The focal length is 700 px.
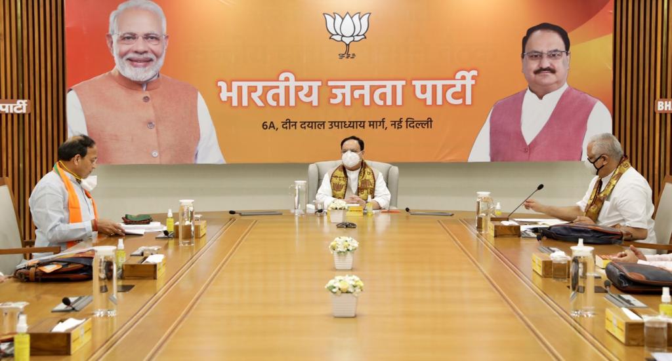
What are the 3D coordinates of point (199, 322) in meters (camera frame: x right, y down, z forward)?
(-0.42, 0.44, 2.16)

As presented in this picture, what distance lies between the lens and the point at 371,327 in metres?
2.10

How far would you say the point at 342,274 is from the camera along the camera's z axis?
291cm

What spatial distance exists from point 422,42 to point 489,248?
342 cm

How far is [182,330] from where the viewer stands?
208cm

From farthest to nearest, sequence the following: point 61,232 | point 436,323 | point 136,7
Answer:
point 136,7
point 61,232
point 436,323

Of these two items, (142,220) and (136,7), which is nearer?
(142,220)

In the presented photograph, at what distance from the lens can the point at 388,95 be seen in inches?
257

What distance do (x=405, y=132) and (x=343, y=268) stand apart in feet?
12.3

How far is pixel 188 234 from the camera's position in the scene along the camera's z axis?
3633 mm

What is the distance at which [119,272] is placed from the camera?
2727 millimetres

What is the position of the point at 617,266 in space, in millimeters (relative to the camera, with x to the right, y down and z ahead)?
(1024, 315, 2539)

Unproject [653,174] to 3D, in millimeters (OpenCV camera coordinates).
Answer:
(3031, -56, 6660)

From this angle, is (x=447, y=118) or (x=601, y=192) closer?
(x=601, y=192)

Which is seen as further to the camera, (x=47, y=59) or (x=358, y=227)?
(x=47, y=59)

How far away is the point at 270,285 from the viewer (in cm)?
267

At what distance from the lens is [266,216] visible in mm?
4898

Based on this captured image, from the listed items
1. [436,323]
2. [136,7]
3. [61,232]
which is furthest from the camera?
[136,7]

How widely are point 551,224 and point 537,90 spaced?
248 cm

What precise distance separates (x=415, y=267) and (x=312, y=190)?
2.88 meters

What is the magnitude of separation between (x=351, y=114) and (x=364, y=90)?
0.83 ft

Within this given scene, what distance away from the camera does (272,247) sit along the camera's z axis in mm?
3523

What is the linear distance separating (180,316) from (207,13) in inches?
187
